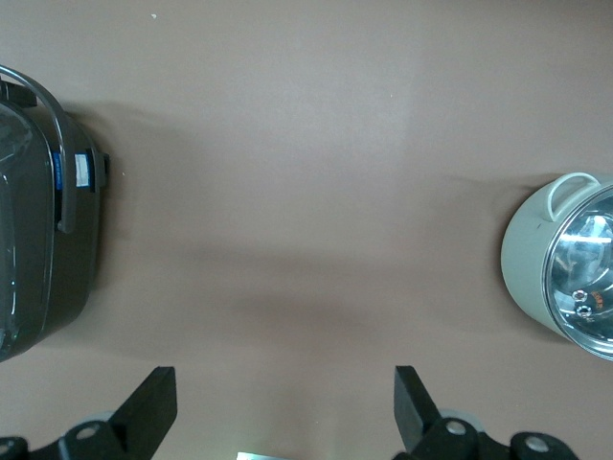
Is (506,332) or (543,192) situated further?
(506,332)

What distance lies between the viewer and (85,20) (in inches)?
22.00

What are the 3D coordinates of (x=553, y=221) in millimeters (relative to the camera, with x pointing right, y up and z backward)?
(315, 16, -477)

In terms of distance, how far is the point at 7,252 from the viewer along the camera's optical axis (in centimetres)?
42.8

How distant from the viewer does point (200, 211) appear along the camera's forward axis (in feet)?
1.976

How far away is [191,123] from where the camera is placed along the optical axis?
580 millimetres

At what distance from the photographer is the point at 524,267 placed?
517 millimetres

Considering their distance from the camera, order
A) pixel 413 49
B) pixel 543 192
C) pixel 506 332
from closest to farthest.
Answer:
pixel 543 192 → pixel 413 49 → pixel 506 332

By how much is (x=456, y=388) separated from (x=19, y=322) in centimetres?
66.3

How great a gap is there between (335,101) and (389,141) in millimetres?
104

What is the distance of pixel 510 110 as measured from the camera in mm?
567

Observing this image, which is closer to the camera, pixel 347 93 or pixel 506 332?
pixel 347 93

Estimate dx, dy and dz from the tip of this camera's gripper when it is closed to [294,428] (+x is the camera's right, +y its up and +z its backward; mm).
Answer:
(-16, -286, -496)

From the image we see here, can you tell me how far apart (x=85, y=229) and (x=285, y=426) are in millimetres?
468

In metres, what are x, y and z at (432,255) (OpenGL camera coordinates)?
(0.201, -0.034, -0.605)

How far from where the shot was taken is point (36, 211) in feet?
1.458

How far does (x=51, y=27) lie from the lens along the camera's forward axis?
0.561 m

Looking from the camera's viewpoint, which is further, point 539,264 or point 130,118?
point 130,118

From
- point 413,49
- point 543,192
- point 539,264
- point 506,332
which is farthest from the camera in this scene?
point 506,332

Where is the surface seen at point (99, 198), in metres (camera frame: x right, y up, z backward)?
(-0.318, 0.054, -0.557)

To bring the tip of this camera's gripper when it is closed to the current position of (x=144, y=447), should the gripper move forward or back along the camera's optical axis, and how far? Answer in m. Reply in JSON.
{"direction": "back", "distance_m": 0.040}

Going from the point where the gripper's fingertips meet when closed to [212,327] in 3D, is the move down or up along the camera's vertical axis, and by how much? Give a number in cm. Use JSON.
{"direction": "down", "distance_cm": 9.7}

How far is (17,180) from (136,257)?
0.725 ft

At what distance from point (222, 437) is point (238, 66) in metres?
0.634

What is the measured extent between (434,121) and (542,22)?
0.208 metres

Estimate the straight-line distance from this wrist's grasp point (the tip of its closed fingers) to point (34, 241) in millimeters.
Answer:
434

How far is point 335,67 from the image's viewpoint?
56.2cm
